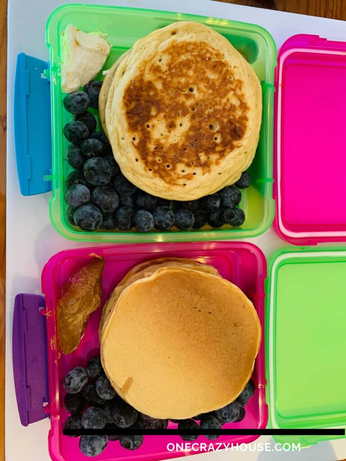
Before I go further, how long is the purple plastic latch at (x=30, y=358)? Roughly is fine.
8 cm
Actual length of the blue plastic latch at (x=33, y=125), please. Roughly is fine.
9 cm
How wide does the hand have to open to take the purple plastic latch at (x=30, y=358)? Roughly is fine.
2 cm
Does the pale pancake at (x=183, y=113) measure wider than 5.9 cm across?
yep
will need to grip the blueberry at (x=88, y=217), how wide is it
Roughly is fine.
2 cm
